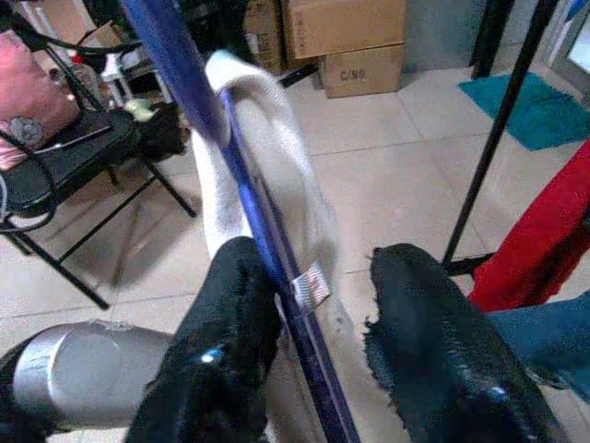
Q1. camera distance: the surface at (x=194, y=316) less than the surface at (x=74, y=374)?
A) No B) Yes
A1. B

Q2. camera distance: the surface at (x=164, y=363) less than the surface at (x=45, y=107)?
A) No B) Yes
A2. B

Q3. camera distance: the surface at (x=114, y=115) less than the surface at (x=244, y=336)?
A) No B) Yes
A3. A

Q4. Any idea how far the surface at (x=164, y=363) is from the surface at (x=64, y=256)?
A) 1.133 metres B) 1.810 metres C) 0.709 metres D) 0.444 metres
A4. A

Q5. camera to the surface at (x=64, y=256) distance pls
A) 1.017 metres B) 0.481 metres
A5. A

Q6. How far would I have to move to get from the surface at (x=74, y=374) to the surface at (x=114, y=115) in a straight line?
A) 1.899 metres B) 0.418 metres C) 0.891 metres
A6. C

